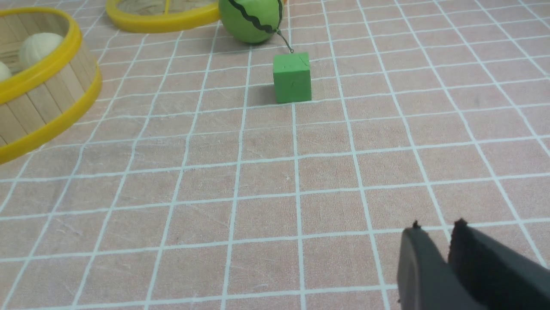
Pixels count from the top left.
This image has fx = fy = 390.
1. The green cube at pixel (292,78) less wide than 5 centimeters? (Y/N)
Y
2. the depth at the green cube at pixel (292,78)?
36.5 centimeters
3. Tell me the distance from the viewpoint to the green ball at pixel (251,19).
43.9 centimeters
